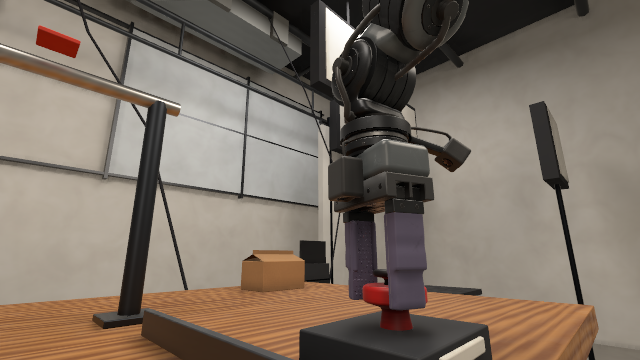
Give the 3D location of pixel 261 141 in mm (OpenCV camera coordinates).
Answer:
(-849, -559, 4380)

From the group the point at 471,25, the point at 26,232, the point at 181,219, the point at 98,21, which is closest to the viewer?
the point at 26,232

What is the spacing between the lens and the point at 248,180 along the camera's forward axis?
410.7 centimetres

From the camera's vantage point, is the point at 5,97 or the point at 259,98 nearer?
the point at 5,97

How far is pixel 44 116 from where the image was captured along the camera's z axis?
274.8cm

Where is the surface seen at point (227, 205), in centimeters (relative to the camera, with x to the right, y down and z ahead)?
(-119.1, 32.8, 388.7)

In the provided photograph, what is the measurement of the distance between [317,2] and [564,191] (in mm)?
3542

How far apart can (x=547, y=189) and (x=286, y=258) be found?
3.948 m

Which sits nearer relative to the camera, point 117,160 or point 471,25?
point 117,160

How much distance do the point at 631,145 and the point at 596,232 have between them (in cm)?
100.4

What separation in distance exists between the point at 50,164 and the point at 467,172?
15.985 ft

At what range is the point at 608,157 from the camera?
3372 mm

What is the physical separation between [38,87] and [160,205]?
149.8 cm

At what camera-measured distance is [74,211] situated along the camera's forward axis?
9.127 ft

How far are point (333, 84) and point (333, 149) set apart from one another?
11.880 feet

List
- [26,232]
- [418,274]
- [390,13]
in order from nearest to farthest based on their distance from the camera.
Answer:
[418,274] < [390,13] < [26,232]

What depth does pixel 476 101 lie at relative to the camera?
4.507 meters

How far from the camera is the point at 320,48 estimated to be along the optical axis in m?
2.832

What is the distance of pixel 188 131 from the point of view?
3.626 meters

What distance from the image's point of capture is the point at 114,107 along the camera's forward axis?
316.3cm

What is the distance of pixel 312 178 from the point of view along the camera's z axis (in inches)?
196.77

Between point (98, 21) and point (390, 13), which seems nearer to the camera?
point (390, 13)

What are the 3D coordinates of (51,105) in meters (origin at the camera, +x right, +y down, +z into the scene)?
(-2.488, -0.690, 2.797)
